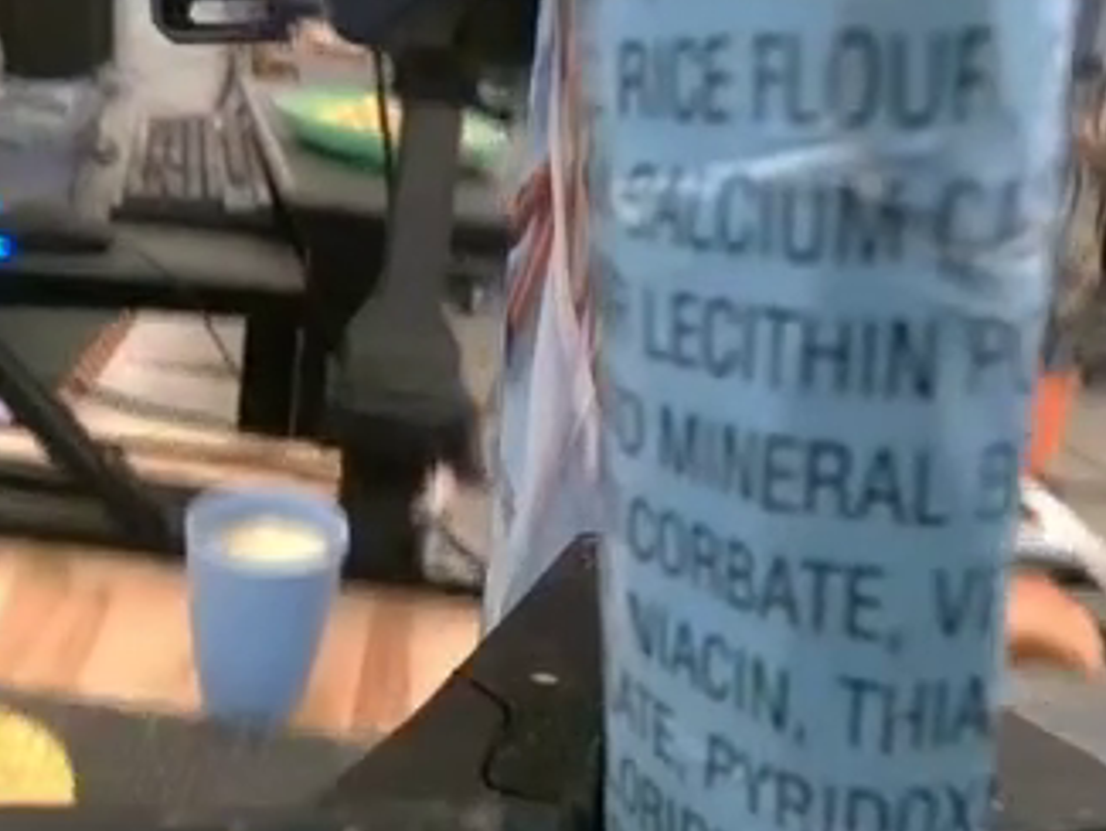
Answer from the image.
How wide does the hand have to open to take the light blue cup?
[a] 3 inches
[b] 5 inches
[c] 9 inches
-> [a]
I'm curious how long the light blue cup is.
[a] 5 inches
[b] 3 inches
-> [a]
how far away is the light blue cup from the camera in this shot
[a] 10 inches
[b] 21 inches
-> [b]
